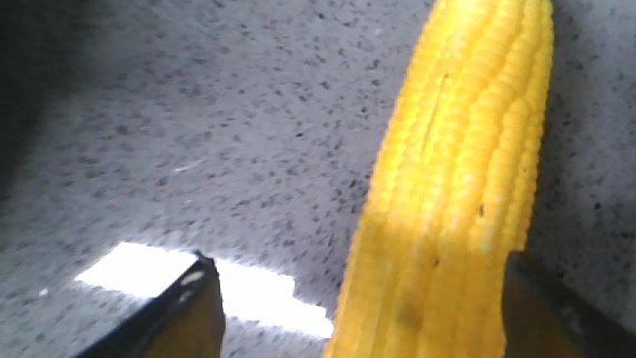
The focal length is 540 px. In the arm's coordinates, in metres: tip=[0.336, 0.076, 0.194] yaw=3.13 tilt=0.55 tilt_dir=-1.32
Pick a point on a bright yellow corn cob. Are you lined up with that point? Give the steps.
Bright yellow corn cob: at (414, 354)
Where the gripper would land: (382, 279)
Gap right in the image ≈ 0.008 m
Gap up in the image ≈ -0.020 m
Image right, in the arm's axes = (cos(yaw), sin(yaw)) = (cos(3.13), sin(3.13)) = (-1.000, 0.012)
Image up, in the arm's axes = (-sin(yaw), cos(yaw)) = (-0.012, -1.000)
Move = gap right × image right + gap up × image up = 0.008 × (-1.000, 0.012) + (-0.020) × (-0.012, -1.000) = (-0.008, 0.020) m
Target = tip + move = (0.336, 0.076) + (-0.008, 0.020) = (0.328, 0.096) m
Length of the move = √((-0.008)² + 0.020²) = 0.022 m
Lined up (within 0.02 m)? 0.022 ≥ 0.02, so no
